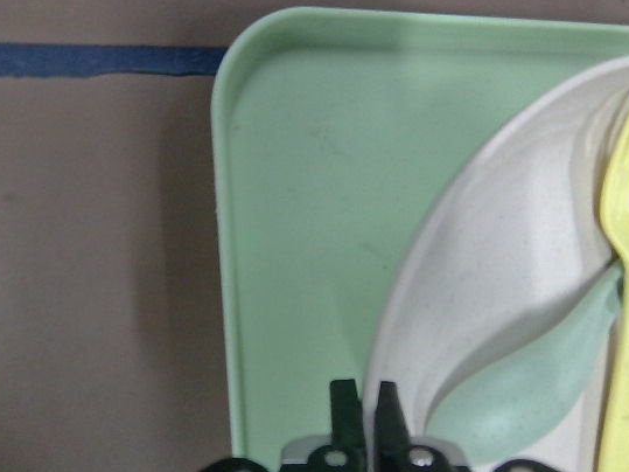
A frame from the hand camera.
closer: the spot at pixel (x=421, y=453) or the spot at pixel (x=574, y=118) ... The spot at pixel (x=421, y=453).
the spot at pixel (x=600, y=234) depth from viewpoint ... 19.9 cm.
the spot at pixel (x=530, y=252) depth value ... 18.9 cm.
the spot at pixel (x=273, y=209) depth (from camera) ... 19.6 cm.
the spot at pixel (x=270, y=321) z-depth ... 19.9 cm.
